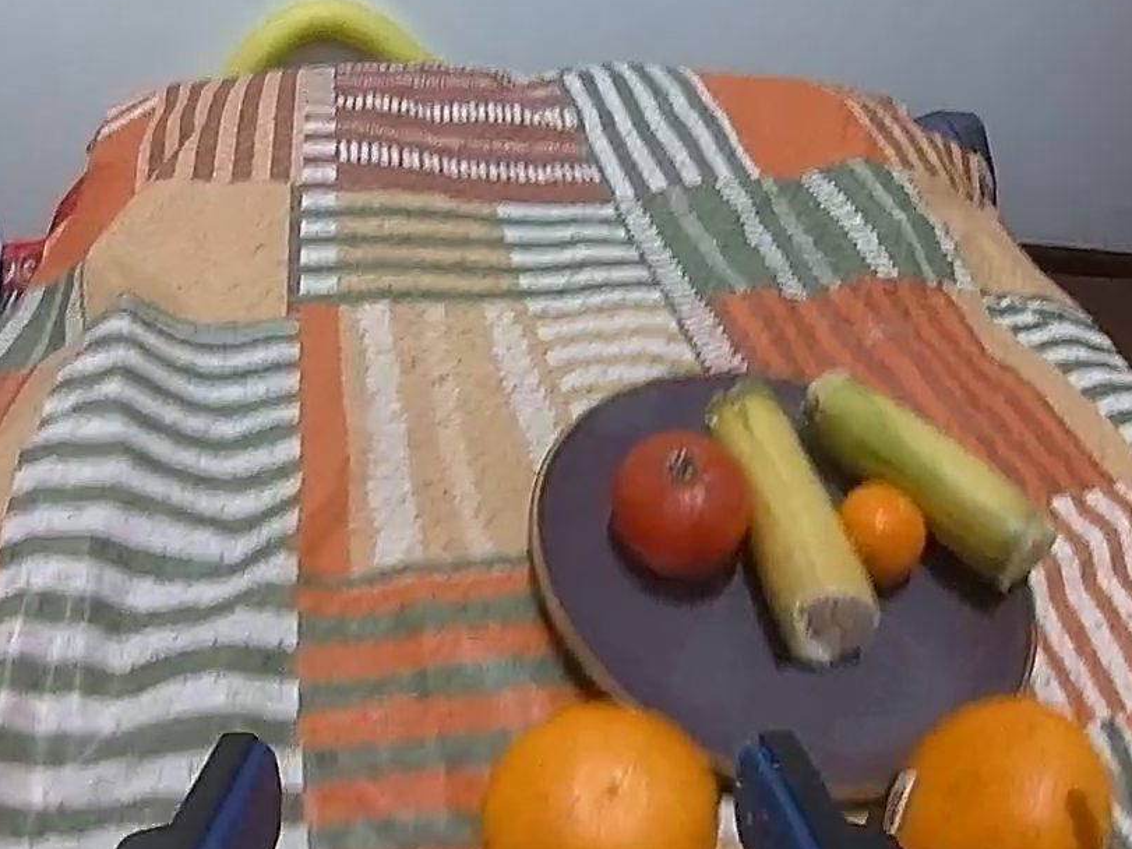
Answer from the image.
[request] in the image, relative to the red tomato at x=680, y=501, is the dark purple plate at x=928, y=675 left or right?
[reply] right
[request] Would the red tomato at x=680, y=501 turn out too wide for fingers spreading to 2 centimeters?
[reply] yep
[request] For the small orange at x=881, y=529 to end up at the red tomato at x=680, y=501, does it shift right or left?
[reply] left
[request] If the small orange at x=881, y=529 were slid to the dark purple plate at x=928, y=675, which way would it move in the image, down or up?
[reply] down
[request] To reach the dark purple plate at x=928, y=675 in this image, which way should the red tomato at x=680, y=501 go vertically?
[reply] down
